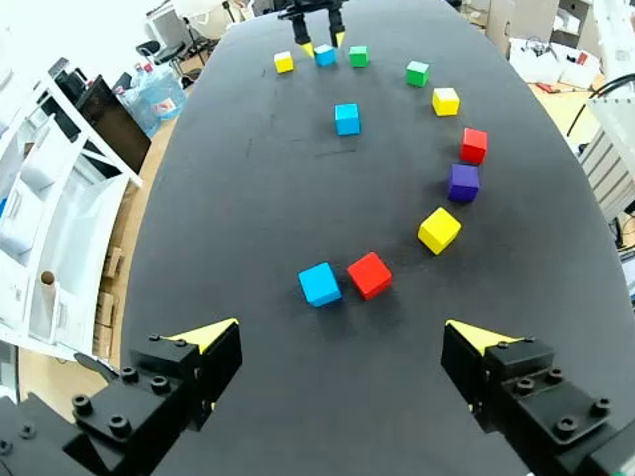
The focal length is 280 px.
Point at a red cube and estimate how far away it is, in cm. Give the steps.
Pixel: (370, 275)
Opposite edges: (360, 259), (380, 291)
Span in pixels = sqrt((380 - 360)^2 + (291 - 259)^2) = 38 px
Physical span: about 3.5 cm
Distance from the camera = focal length * physical span / span in pixels = 280 * 3.5 / 38 = 25.8 cm
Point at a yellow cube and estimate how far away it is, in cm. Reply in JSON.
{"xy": [438, 230], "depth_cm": 26.1}
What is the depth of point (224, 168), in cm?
38.1
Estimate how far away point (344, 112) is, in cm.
35.6
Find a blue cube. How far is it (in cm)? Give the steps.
Pixel: (320, 286)
Opposite edges: (312, 267), (326, 303)
Span in pixels = sqrt((326 - 312)^2 + (303 - 267)^2) = 39 px
Physical span: about 3.6 cm
Distance from the camera = focal length * physical span / span in pixels = 280 * 3.6 / 39 = 25.8 cm
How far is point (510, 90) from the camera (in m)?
0.389
